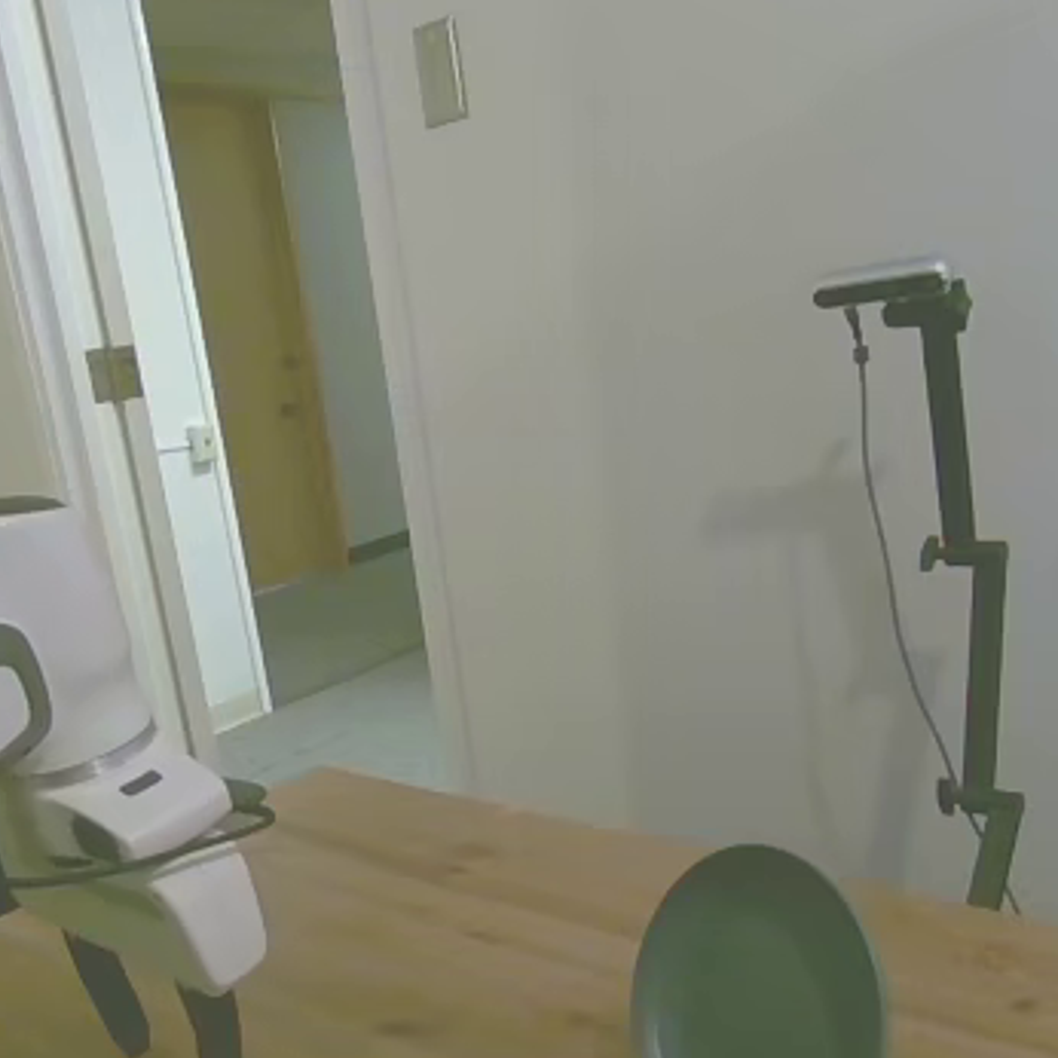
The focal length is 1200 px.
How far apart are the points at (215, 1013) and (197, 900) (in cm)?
9.8
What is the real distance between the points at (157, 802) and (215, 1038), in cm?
15.0
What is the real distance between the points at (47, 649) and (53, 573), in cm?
3.7
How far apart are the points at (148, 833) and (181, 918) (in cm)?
4.5
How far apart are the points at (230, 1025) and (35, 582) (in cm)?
26.9
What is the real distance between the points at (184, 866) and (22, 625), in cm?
14.0
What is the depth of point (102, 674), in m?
0.596
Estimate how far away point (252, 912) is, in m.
0.611
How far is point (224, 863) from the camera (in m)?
0.603
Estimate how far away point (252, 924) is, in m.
0.612
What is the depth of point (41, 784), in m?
0.595
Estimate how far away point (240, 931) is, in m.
0.605
